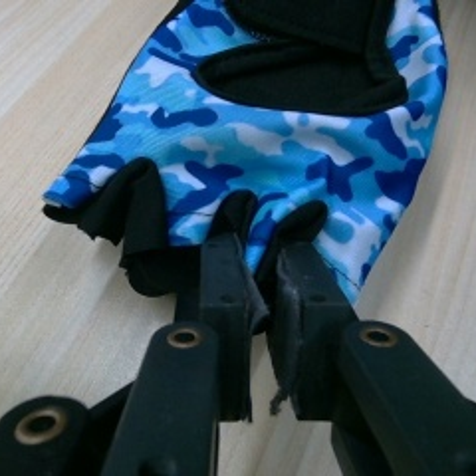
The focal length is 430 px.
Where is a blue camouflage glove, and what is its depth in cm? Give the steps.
Pixel: (270, 116)
Opposite edges: (87, 141), (428, 151)
Span in the image = sqrt((428 - 87)**2 + (151 - 141)**2) = 341 px
Physical span ~ 8.3 cm
Distance from the camera = focal length * physical span / span in the image = 430 * 8.3 / 341 = 10.5 cm
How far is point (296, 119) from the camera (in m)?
0.109
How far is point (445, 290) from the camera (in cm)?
12.5
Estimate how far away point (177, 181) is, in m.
0.098
